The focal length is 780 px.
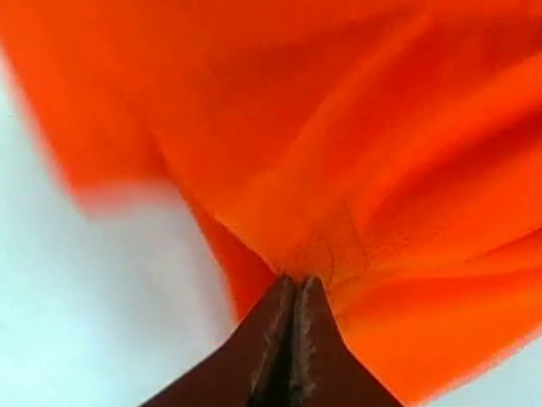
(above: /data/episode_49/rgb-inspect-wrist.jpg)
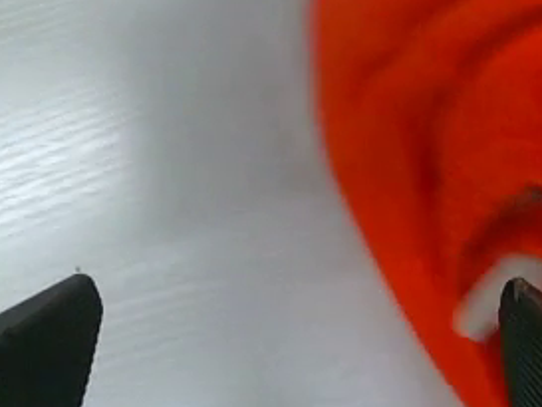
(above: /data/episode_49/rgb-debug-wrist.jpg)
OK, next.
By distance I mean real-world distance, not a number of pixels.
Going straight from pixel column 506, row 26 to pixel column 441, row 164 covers 5.7 centimetres.
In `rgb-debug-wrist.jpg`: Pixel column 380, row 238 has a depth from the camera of 30.4 centimetres.
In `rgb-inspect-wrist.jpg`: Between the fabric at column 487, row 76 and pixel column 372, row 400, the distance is 21.5 centimetres.
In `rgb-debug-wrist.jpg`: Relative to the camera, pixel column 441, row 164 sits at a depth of 28.2 centimetres.
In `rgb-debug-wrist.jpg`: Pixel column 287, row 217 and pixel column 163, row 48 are 7.9 centimetres apart.
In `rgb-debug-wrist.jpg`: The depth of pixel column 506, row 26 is 28.3 centimetres.
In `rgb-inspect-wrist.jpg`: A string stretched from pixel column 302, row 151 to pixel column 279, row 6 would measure 5.2 centimetres.
